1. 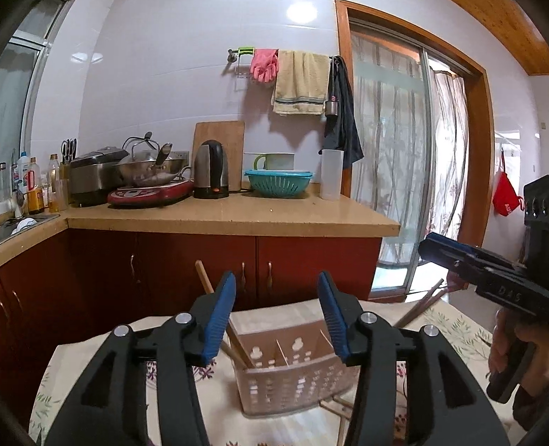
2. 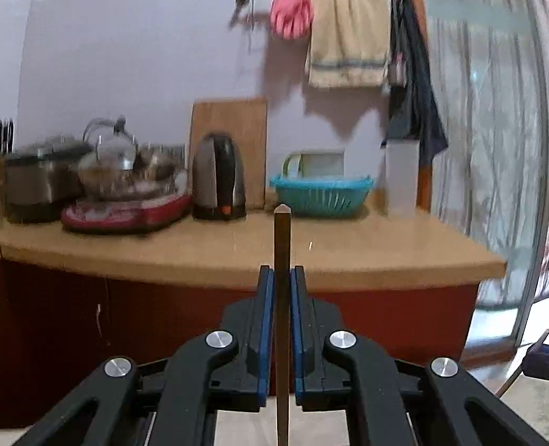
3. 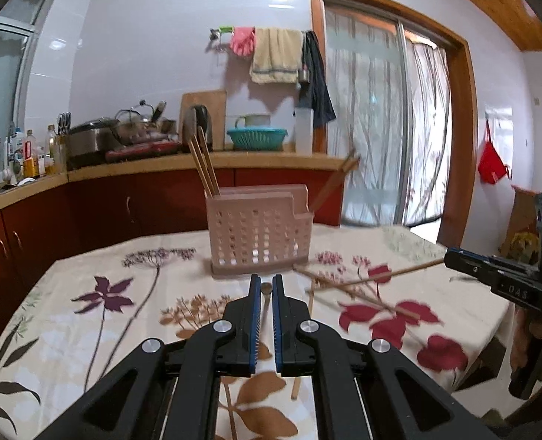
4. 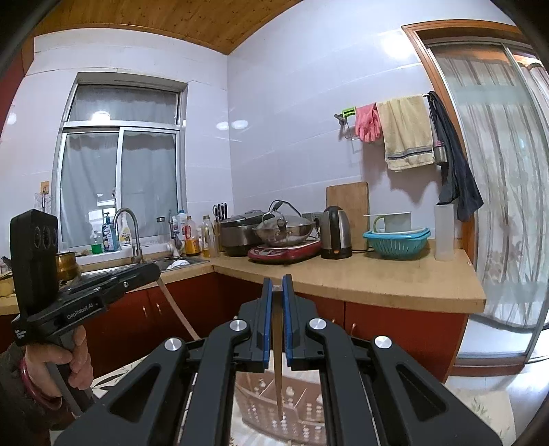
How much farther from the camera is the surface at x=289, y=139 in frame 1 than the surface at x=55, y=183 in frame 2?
25.2 centimeters

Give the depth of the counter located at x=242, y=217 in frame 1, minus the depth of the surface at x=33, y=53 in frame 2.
-46.2 centimeters

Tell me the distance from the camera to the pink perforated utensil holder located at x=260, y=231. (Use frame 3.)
36.4 centimeters

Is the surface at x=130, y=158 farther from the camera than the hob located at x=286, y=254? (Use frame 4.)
Yes

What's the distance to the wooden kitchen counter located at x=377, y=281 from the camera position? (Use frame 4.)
55.0 centimeters

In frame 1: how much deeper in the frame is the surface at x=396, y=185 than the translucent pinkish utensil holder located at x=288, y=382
110.0 centimeters

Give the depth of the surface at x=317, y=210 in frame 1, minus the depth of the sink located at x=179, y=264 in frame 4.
-36.2 centimeters

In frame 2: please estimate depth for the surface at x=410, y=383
6.5 centimeters

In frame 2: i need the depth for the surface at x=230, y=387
6.9 centimeters

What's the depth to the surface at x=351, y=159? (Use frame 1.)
99.5 centimeters

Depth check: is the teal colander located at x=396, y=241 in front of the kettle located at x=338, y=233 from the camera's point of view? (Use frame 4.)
Yes

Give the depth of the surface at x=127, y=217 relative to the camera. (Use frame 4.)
120.6 centimeters

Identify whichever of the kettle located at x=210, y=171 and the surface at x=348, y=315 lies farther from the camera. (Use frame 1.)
The kettle located at x=210, y=171

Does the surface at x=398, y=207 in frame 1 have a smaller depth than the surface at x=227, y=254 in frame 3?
No

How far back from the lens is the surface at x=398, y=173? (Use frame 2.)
79.9 centimeters

